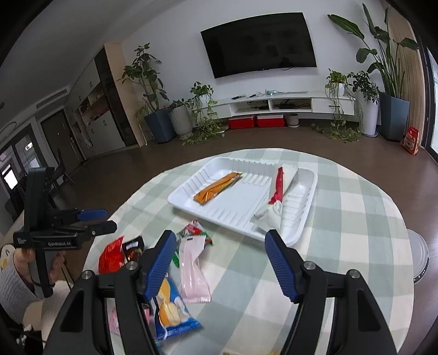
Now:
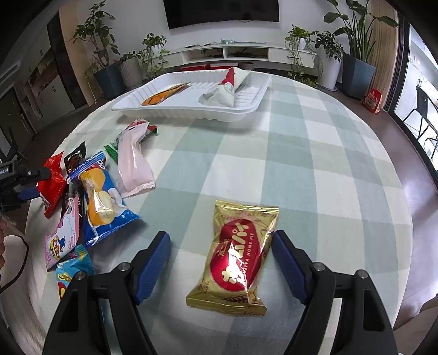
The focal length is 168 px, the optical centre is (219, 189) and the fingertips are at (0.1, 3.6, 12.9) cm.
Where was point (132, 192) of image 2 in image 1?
[191, 300]
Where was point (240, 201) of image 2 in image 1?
[272, 323]
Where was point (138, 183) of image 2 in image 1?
[198, 296]
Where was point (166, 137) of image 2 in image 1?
[220, 251]
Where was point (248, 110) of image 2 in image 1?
[293, 242]
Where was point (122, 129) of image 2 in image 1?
[179, 227]
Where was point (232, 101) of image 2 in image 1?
[279, 221]
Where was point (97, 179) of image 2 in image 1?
[164, 291]
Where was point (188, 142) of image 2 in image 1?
[239, 262]
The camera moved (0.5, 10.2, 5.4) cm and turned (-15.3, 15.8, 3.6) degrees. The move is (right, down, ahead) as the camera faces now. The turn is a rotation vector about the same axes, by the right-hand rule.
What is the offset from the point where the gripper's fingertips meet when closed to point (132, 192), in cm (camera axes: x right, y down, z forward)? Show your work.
Same point in image 1: (191, 300)
Lens distortion: too large to triangulate
Depth by eye: about 16.0 cm
Right of the camera: about -9.3 cm
Down from the camera: about 0.3 cm
From the fingertips = (right, down, depth) - fingertips = (-9.3, 0.3, 16.0) - (0.1, 3.6, 12.9) = (-9.4, -3.3, 3.1) cm
Between the fingers? no
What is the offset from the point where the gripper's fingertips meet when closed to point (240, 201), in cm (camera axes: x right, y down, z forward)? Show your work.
Same point in image 1: (272, 323)
Lens distortion: too large to triangulate
Depth by eye: about 14.6 cm
Right of the camera = (x - centre x) * depth / focal length = (240 - 219) * 14.6 / 168 = 1.8 cm
Down from the camera = (y - centre y) * depth / focal length = (201 - 189) * 14.6 / 168 = 1.0 cm
From the fingertips = (right, down, depth) - fingertips = (1.8, 1.0, 14.6) - (0.1, 3.6, 12.9) = (1.7, -2.6, 1.7) cm
Between the fingers? no
